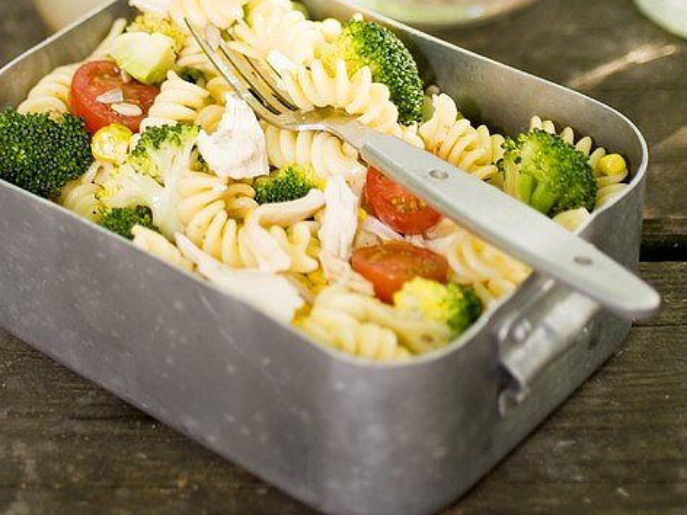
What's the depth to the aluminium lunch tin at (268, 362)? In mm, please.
720 mm
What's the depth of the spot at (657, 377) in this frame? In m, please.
0.789 m
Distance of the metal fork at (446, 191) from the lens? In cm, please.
74.8 cm
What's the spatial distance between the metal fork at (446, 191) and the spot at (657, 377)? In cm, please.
9.4 cm
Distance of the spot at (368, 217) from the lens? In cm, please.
77.7 cm
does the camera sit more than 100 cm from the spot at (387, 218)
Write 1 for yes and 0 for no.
0
